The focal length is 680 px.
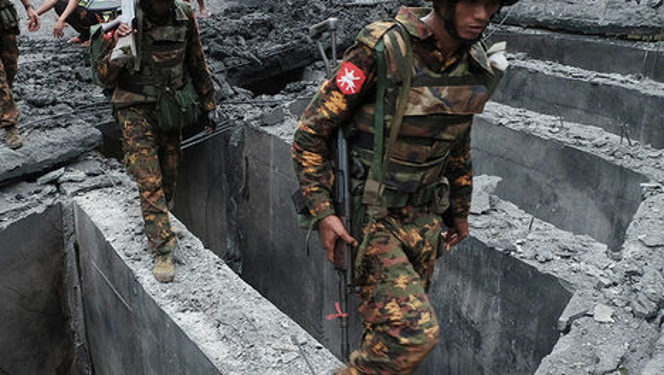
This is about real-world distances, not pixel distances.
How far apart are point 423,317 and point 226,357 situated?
1.09m

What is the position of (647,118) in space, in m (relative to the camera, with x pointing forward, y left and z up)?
(6.37, -2.68, 0.60)

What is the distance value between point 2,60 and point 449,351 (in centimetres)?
397

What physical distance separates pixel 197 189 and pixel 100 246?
206 centimetres

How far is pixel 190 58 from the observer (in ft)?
12.8

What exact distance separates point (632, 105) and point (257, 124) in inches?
130

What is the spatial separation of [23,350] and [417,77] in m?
3.80

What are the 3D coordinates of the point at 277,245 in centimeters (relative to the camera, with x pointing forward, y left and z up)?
(605, 50, -51)

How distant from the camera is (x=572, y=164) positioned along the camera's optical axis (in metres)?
5.59

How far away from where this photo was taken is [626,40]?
8.61m

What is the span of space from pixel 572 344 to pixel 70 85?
5.00 metres

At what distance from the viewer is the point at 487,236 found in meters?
4.35

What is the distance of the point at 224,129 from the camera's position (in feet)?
19.5

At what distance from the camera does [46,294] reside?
4.71 meters

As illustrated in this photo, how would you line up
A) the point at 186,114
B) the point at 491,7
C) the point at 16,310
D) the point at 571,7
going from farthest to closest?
1. the point at 571,7
2. the point at 16,310
3. the point at 186,114
4. the point at 491,7

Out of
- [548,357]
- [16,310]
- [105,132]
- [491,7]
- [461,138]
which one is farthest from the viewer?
[105,132]

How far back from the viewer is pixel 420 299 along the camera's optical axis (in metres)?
2.31

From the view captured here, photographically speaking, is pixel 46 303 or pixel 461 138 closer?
pixel 461 138

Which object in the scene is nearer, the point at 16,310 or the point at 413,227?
the point at 413,227

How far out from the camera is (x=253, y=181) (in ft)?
20.2

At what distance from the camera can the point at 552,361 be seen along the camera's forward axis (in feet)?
10.4

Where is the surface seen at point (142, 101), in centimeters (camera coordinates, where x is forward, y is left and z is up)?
(364, 104, 47)
